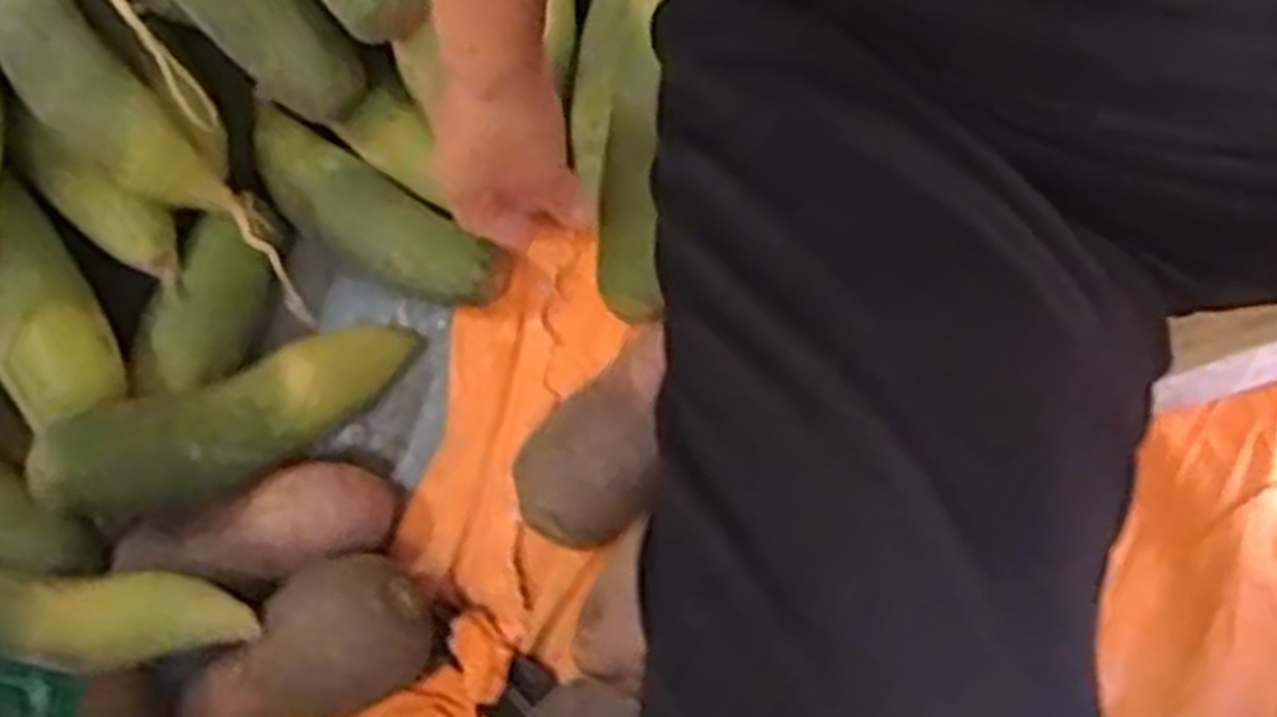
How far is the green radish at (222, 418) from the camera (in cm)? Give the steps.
Opposite edges: (30, 482), (419, 345)
True span ≈ 22.3 cm
Span in the image = √((419 - 30)² + (482 - 345)²) = 412 px
Focal length ≈ 1170 px
Depth = focal length · true span / span in the image = 1170 · 22.3 / 412 = 63.3 cm
